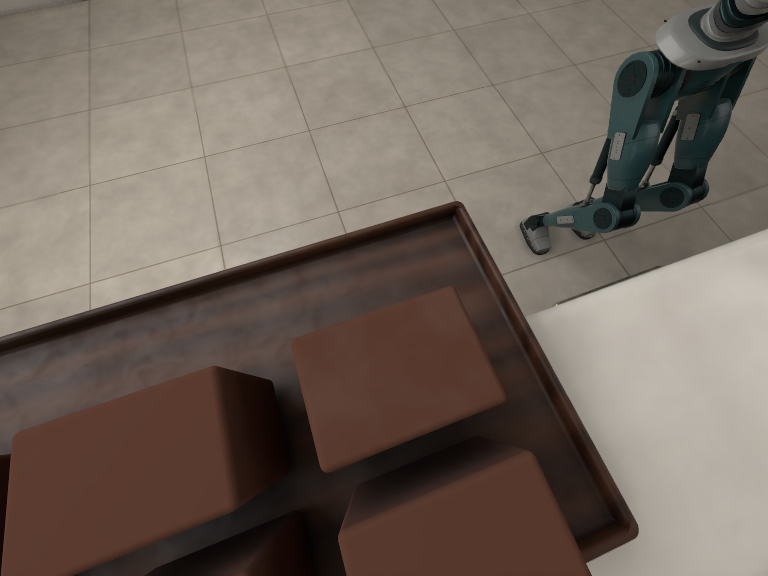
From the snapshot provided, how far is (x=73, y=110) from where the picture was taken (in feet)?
5.988

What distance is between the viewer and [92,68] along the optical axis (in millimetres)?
1965

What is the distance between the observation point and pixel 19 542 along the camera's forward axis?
0.172 metres

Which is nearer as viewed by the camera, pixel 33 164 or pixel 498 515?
pixel 498 515

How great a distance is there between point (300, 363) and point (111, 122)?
2.438 meters

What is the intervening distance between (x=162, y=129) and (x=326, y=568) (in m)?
2.273

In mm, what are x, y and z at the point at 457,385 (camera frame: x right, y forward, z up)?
(49, 205, -66)

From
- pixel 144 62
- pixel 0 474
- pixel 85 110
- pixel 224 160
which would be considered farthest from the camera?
pixel 144 62

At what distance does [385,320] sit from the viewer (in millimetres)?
221

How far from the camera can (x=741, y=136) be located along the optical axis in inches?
70.08

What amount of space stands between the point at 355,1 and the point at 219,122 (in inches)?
57.17

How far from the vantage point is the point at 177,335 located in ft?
1.139

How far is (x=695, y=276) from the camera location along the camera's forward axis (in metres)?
0.433

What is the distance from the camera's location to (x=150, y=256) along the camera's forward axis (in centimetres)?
146.7

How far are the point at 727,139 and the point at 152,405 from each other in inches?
111.18

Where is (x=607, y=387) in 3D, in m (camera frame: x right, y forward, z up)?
(0.277, 0.377, -0.123)

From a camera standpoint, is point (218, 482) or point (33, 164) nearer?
point (218, 482)

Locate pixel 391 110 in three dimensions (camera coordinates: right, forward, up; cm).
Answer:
(4.5, 184.1, 107.4)

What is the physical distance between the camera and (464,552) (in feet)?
0.562

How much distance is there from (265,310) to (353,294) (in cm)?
10.5

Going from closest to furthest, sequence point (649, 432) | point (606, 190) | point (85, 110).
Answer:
point (649, 432) < point (606, 190) < point (85, 110)

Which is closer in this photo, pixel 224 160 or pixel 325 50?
pixel 224 160

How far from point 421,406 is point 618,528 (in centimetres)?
24.0
